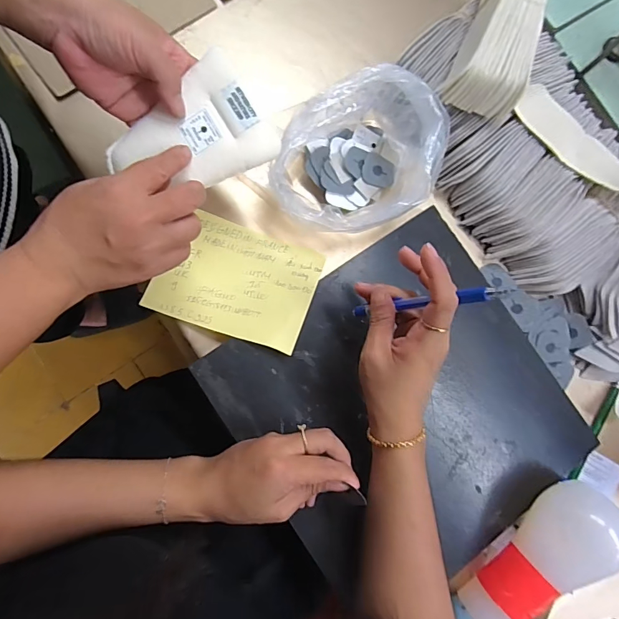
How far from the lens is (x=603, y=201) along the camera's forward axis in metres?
0.444

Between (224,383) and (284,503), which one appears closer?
(284,503)

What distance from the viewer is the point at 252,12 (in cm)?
44.1

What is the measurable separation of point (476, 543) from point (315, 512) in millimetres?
161

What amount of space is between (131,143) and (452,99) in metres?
0.307

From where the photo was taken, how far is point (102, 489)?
313 mm

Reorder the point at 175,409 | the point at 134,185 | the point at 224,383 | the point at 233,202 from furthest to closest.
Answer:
the point at 175,409 → the point at 233,202 → the point at 224,383 → the point at 134,185

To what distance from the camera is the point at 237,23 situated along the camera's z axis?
0.434 m

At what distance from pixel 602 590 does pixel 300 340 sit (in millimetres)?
409

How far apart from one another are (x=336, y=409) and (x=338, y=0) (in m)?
0.463

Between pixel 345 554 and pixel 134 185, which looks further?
pixel 345 554

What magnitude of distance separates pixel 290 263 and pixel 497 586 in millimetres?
353

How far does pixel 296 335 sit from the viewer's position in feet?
1.244

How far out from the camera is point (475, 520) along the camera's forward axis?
1.342 ft

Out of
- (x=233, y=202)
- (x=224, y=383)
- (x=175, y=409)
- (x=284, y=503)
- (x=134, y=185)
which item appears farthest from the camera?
(x=175, y=409)

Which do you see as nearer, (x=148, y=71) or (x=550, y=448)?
(x=148, y=71)

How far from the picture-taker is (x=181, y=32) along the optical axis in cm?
41.8

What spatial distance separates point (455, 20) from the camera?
0.430 meters

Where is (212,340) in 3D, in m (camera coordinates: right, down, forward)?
(-0.097, 0.030, 0.391)

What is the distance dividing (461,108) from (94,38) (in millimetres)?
334

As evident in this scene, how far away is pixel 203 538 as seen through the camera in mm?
260

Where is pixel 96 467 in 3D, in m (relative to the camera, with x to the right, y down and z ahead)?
(-0.175, 0.129, 0.318)

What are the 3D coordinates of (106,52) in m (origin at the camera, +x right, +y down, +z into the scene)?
(-0.146, -0.185, 0.272)
